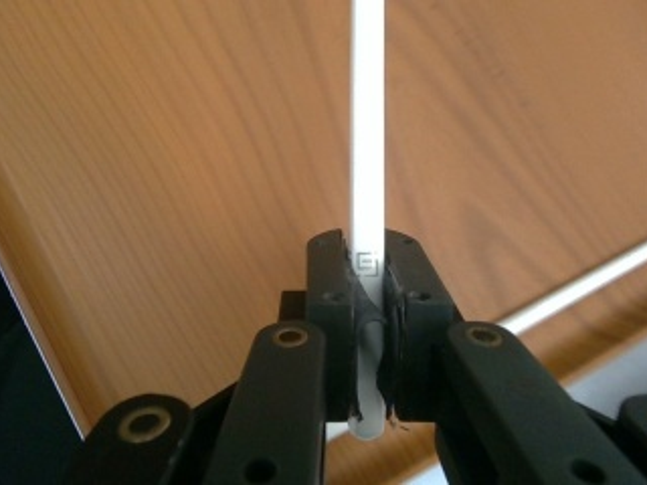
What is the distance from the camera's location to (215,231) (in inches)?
5.83

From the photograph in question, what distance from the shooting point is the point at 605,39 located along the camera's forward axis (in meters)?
0.159

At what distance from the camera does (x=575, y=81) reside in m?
0.157

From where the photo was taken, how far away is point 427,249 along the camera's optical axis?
15.0 cm

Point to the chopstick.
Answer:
(366, 122)

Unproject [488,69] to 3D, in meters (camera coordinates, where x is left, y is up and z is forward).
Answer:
(-0.059, 0.062, 0.156)

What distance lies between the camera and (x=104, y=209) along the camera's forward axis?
148 millimetres

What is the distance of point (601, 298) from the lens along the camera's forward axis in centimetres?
15.0

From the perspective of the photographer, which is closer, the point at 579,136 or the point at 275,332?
the point at 275,332

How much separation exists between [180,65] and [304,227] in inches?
2.82

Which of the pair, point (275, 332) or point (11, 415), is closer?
point (275, 332)

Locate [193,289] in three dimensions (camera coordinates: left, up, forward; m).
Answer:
(0.043, -0.016, 0.146)

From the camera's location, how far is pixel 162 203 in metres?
0.149

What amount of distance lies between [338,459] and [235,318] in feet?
0.188

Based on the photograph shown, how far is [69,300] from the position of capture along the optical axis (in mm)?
146

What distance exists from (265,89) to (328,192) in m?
0.042

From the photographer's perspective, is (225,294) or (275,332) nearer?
(275,332)
